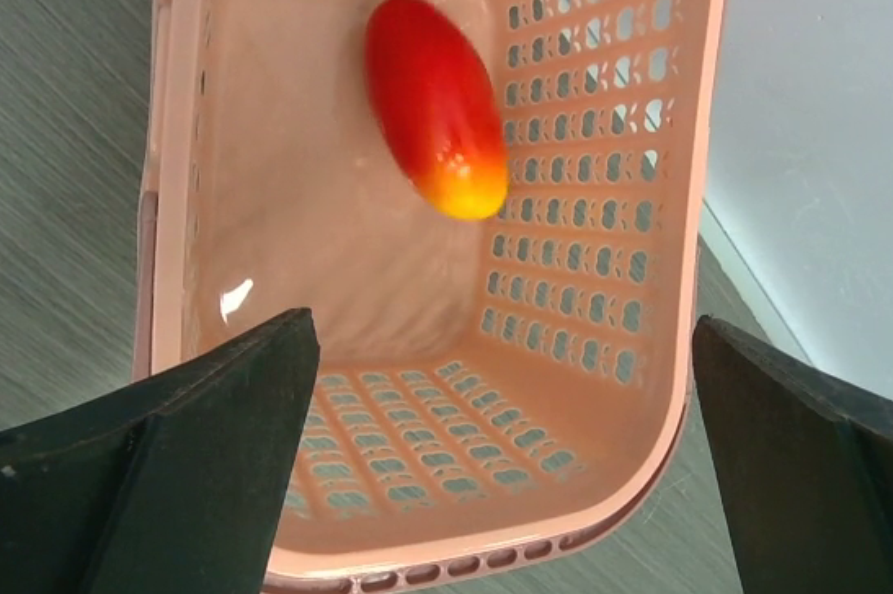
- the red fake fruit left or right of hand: left
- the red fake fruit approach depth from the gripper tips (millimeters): 180
